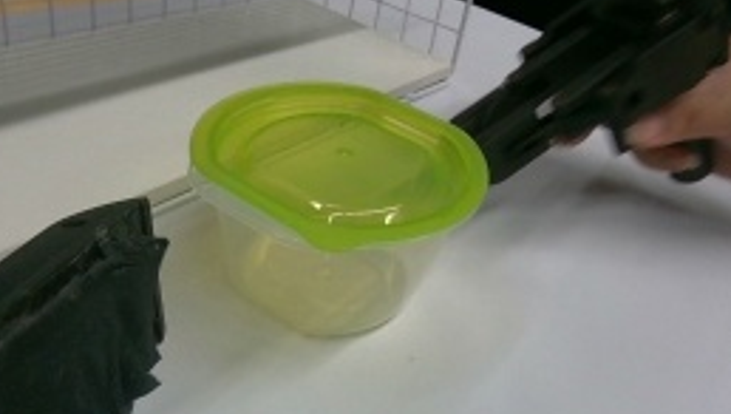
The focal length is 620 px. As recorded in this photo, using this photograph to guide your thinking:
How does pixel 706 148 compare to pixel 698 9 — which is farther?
pixel 706 148

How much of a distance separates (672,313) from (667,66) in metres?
0.112

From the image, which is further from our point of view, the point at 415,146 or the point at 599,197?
the point at 599,197

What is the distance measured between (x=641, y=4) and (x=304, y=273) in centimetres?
19.0

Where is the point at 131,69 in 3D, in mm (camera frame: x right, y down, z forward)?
(-128, -76, 344)

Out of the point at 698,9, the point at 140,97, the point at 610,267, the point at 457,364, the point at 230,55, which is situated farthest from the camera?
the point at 230,55

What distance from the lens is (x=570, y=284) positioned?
0.922 feet

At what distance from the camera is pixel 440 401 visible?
21.5 cm

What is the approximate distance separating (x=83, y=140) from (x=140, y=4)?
18.1 cm

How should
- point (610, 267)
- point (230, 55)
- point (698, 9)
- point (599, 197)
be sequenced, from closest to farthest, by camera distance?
point (698, 9)
point (610, 267)
point (599, 197)
point (230, 55)

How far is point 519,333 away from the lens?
24.9 centimetres

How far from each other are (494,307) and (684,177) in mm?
144

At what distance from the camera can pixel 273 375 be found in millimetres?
213

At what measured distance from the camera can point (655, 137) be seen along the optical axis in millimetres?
284

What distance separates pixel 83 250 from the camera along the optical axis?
2.93 inches

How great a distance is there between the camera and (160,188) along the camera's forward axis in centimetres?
26.5

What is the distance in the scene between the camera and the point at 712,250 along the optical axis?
1.067ft

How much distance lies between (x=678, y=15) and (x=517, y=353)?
6.28 inches

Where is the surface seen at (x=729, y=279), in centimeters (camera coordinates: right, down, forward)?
(18.8, 3.7, 30.6)

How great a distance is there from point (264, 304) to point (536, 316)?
114mm

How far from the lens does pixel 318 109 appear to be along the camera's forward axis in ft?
0.834

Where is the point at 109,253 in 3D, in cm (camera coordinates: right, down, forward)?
(-3.2, 0.6, 7.8)
